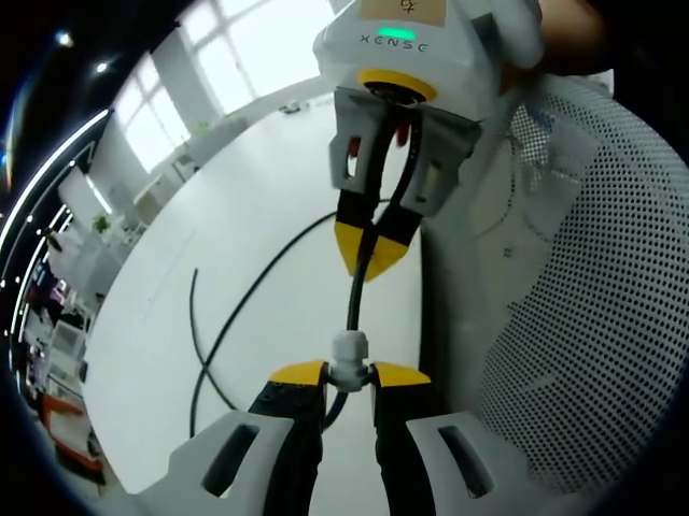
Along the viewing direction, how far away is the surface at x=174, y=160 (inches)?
Around 84.1 inches.

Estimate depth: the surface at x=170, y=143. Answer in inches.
Around 82.6 inches.

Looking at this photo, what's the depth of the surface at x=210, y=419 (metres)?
Around 0.195 metres.

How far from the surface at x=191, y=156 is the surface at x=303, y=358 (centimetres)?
Around 147.3 centimetres.

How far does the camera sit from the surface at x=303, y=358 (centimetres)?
Around 22.9 centimetres.

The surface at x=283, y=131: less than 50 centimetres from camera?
No.

